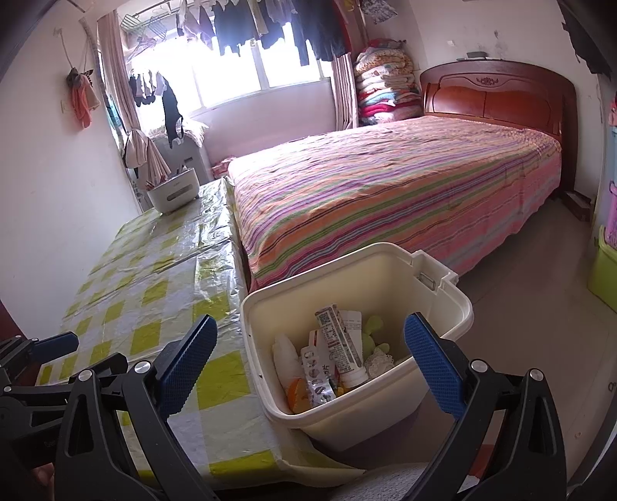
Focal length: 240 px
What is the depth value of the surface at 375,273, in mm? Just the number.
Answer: 307
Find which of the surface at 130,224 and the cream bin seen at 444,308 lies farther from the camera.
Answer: surface at 130,224
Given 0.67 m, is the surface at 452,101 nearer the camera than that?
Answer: no
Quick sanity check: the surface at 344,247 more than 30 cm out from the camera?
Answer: yes
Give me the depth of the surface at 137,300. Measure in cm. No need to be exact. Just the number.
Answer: 33
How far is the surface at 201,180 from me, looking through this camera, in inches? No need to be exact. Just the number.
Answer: 80
